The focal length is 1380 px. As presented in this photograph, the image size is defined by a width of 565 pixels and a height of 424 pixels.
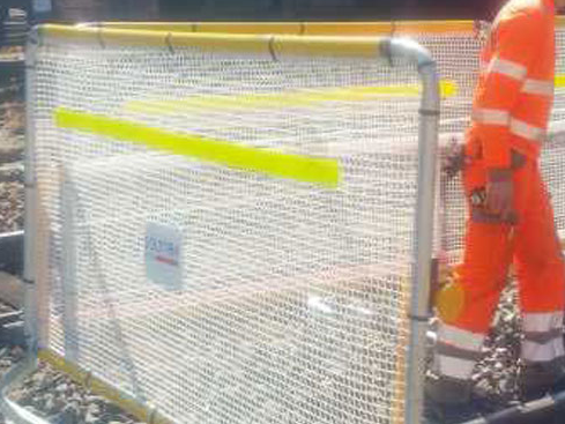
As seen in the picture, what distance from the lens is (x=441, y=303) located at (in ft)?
15.7

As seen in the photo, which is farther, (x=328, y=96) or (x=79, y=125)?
(x=79, y=125)

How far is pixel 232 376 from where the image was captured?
13.1ft

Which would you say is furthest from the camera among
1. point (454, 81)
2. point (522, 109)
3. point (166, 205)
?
point (454, 81)

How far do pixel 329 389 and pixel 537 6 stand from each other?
1.95 metres

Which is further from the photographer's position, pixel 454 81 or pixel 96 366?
pixel 454 81

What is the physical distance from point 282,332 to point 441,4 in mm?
18591

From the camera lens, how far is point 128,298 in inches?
177

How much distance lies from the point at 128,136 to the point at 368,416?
1.35m

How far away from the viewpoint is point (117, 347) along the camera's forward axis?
15.1 ft

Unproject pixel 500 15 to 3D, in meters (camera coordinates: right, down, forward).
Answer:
(0.79, -0.71, 5.02)

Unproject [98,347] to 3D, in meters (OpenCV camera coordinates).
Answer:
(-0.62, 0.46, 4.69)

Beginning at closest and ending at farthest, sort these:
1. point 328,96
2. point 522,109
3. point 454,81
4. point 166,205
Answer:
point 328,96 < point 166,205 < point 522,109 < point 454,81

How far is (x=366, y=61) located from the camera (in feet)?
11.2

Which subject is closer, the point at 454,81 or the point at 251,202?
the point at 251,202

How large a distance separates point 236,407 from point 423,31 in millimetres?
2653

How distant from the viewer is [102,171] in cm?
453

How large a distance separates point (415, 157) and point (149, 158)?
47.9 inches

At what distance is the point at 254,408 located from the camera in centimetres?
391

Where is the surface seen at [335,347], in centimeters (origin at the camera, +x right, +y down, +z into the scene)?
(14, 35, 360)

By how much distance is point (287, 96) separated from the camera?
3.68 metres

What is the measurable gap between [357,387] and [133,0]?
51.2 ft

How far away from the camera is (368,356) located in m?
3.48
